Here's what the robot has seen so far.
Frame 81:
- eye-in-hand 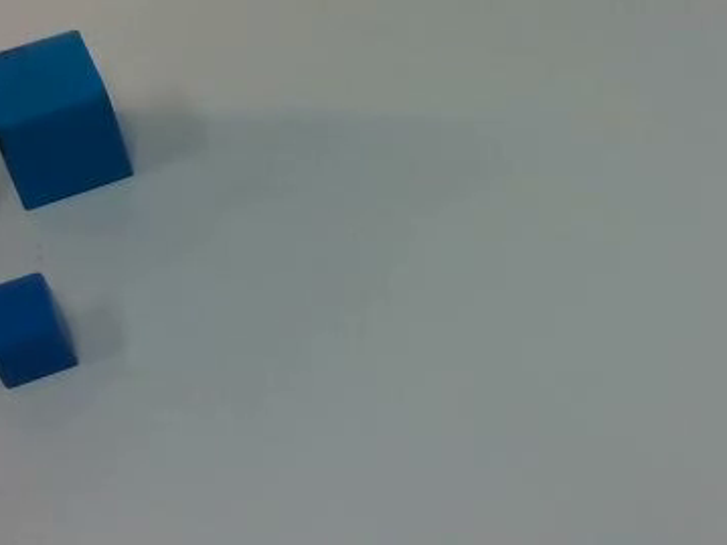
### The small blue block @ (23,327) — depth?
47.7 centimetres

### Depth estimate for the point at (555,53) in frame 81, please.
59.8 centimetres

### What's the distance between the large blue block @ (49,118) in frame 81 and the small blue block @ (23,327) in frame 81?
9.7 centimetres

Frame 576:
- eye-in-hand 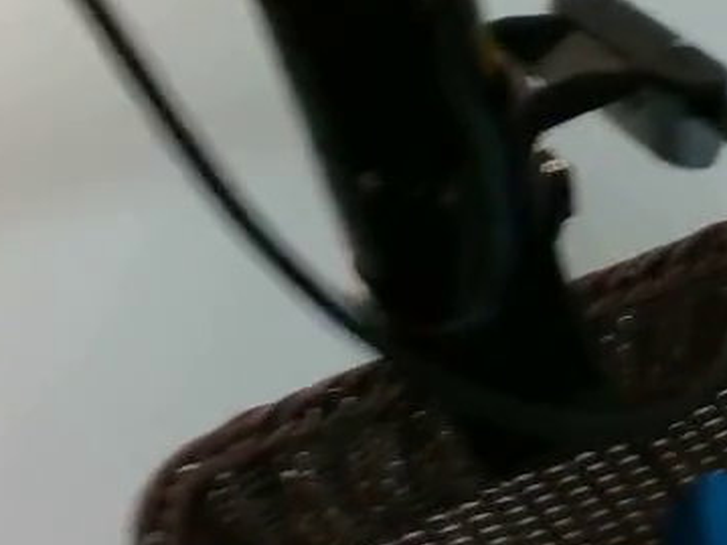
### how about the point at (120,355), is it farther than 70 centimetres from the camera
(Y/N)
N

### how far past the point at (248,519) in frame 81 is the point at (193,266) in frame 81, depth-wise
8.4 centimetres

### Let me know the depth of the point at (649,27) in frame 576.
37.8 centimetres

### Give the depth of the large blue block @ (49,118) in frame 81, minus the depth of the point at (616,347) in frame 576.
8.0 centimetres

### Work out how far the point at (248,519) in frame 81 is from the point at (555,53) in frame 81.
28.4 centimetres

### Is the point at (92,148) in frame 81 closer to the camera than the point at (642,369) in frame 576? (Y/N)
N

